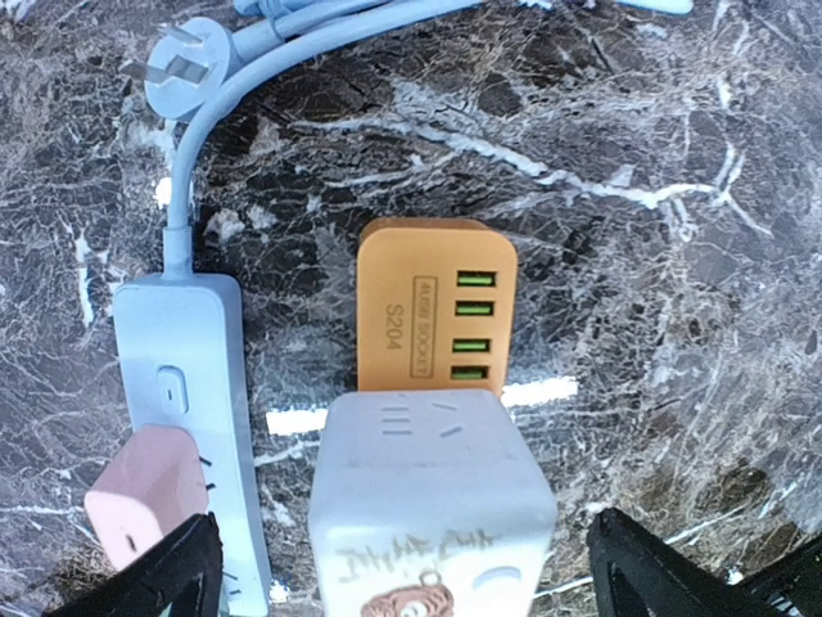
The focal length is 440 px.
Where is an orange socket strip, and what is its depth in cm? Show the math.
Location: (434, 277)
Edge pixels: (357, 303), (513, 307)
Span in the image = √((513 − 357)² + (307 − 303)²) = 156 px
Real span ≈ 4.8 cm
Distance = focal length × real span ÷ span in the image = 440 × 4.8 ÷ 156 = 13.5 cm
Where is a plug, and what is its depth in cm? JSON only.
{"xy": [432, 508], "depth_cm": 8.5}
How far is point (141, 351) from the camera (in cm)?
13.4
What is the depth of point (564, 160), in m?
0.153
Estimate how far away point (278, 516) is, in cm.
19.2
